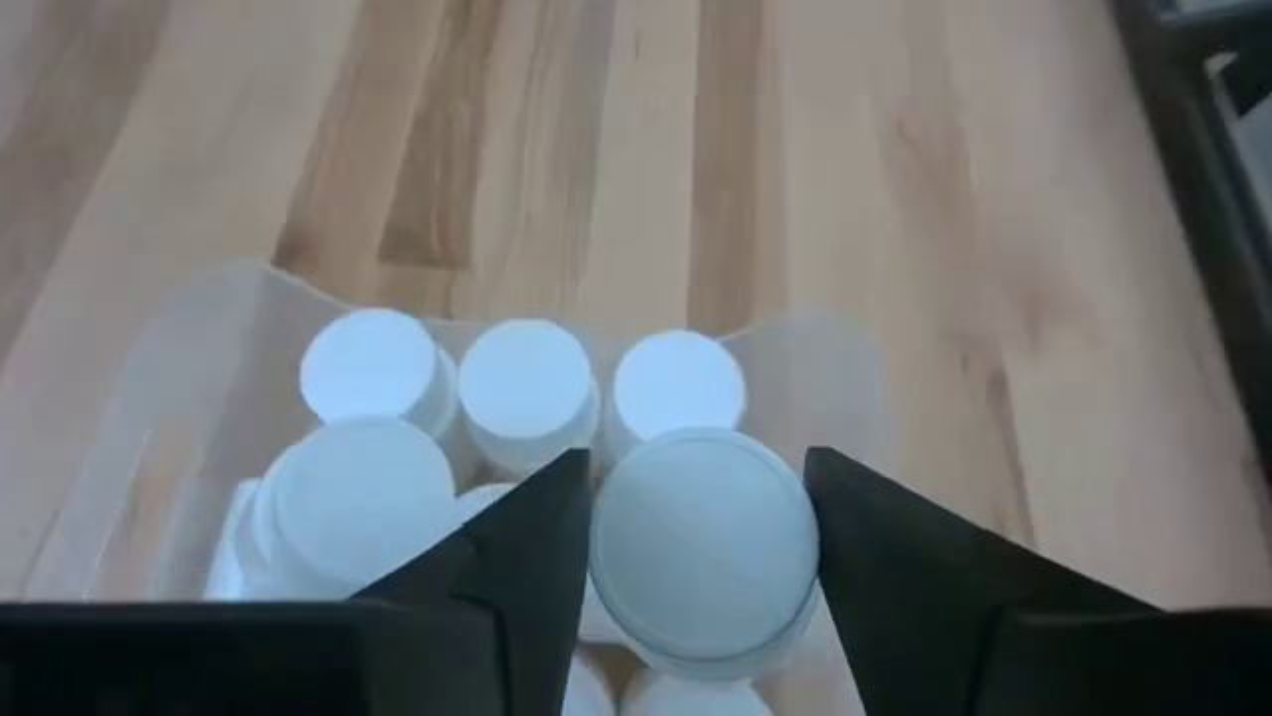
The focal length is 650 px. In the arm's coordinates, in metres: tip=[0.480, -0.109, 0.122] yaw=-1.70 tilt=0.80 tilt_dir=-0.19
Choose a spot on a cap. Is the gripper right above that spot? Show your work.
Cap: at (704, 524)
Where the gripper would land: (699, 472)
Error right in the picture ~ -0.001 m
Error up in the picture ~ -0.010 m
Picture right, in the arm's axes = (cos(yaw), sin(yaw)) = (cos(-1.70), sin(-1.70)) = (-0.129, -0.992)
Picture up, in the arm's axes = (-sin(yaw), cos(yaw)) = (0.992, -0.129)
Move = error right * picture right + error up * picture up = -0.001 * (-0.129, -0.992) + (-0.010) * (0.992, -0.129) = (-0.010, 0.002) m
Target = tip + move = (0.480, -0.109) + (-0.010, 0.002) = (0.470, -0.107) m
Distance to move = sqrt((-0.010)**2 + 0.002**2) = 0.010 m
Lined up (within 0.02 m)? 0.010 < 0.02, so yes
